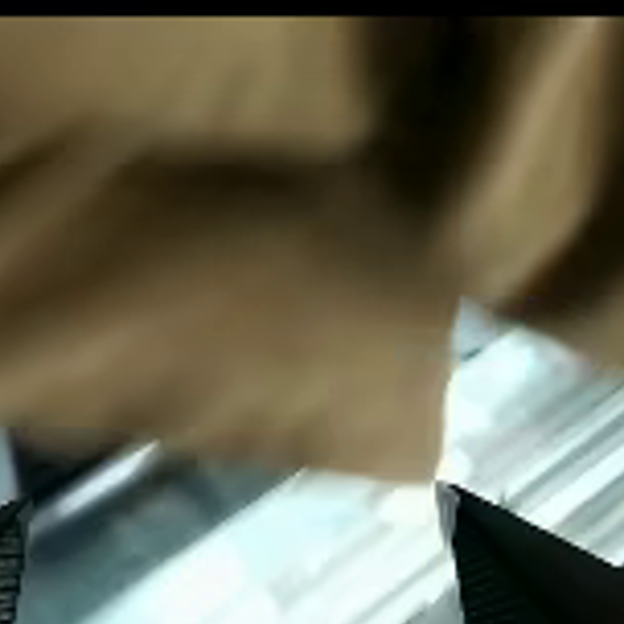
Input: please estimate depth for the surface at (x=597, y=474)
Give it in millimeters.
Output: Roughly 397 millimeters from the viewpoint.
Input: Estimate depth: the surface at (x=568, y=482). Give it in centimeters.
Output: 38.7 centimeters or so.
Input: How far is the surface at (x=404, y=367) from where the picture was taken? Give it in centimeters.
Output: I'd say 26.6 centimeters.
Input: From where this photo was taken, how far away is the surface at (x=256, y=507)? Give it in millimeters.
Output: Looks like 263 millimeters.
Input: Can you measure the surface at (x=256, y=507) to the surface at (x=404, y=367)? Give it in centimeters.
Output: ~5.5 centimeters
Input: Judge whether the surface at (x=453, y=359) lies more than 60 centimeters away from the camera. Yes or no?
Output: No.
